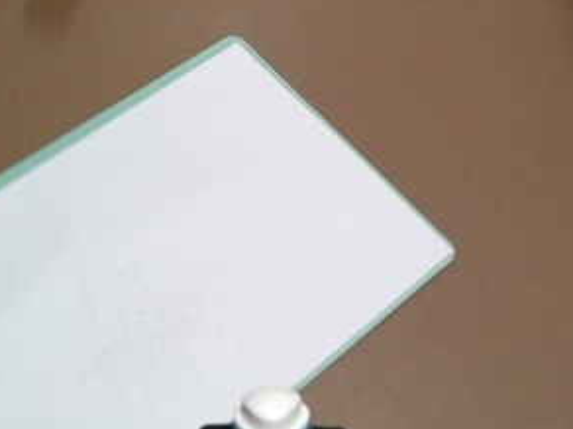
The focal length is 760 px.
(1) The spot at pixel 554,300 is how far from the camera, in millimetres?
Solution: 454 millimetres.
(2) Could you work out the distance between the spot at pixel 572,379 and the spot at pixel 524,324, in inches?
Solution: 1.6 inches.
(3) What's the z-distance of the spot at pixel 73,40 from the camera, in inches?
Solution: 20.9 inches.
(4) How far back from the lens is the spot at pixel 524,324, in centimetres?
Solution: 44.6 centimetres.
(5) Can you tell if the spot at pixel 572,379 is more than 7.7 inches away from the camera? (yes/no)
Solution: Yes.
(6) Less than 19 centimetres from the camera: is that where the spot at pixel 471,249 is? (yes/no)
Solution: No.
